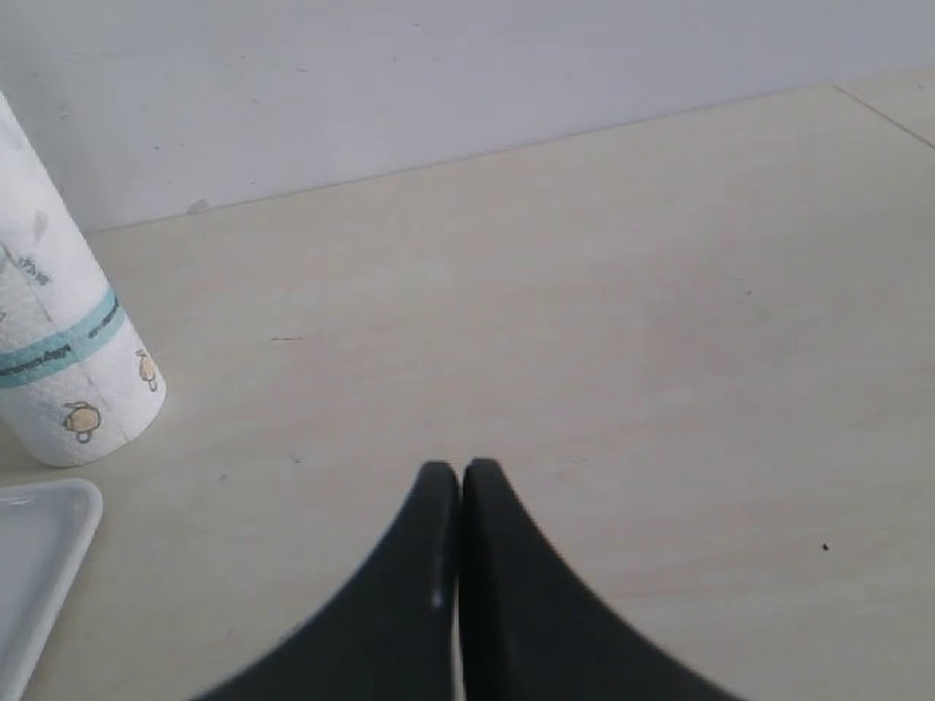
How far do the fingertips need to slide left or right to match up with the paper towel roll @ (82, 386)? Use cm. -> left 20.5
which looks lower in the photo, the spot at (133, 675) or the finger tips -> the spot at (133, 675)
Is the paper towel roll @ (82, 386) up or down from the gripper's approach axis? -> down
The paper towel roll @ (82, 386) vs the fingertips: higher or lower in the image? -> higher
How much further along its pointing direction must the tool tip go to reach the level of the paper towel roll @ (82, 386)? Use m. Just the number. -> 0.261
